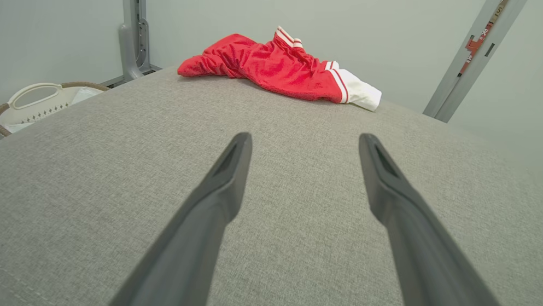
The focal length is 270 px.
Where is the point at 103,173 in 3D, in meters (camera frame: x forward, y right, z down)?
(0.246, -0.146, 0.017)

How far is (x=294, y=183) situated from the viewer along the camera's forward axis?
265 mm

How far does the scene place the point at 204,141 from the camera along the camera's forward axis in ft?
0.951

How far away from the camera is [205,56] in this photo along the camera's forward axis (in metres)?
0.386

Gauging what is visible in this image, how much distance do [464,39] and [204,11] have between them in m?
0.755

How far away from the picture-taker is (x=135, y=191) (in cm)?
23.8

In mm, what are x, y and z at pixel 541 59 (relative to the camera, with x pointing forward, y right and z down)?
(557, 666, -227)

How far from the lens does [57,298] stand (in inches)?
7.05

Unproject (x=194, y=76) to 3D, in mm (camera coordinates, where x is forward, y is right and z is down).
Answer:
(400, -114, -114)

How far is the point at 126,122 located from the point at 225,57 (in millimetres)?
175

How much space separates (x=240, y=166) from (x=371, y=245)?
187 mm

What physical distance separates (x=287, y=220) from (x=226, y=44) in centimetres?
33.4

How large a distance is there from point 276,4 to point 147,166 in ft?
2.166

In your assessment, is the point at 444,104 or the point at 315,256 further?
the point at 444,104

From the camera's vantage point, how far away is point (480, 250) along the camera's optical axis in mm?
237

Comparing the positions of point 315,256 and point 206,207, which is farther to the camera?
point 315,256

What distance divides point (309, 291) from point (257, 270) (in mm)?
41

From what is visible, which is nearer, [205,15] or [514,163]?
[514,163]

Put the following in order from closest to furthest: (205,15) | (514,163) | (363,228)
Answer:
(363,228) < (514,163) < (205,15)

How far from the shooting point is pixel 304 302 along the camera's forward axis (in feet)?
0.642

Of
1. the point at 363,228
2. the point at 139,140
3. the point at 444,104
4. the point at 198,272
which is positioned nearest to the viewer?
the point at 198,272

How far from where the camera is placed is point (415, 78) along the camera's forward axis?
696 mm

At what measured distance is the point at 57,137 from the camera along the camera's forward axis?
0.881 feet
